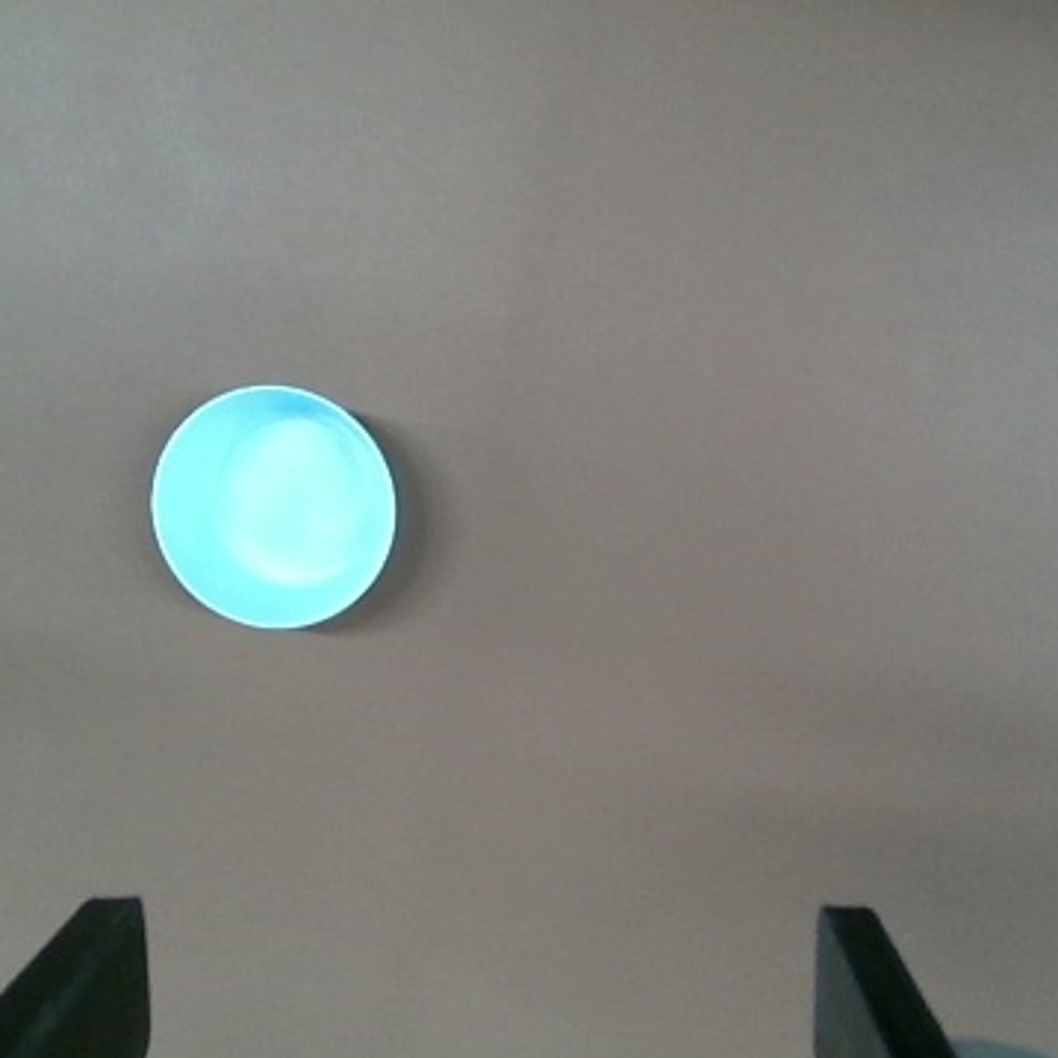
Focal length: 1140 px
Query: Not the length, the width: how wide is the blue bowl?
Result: 121 millimetres
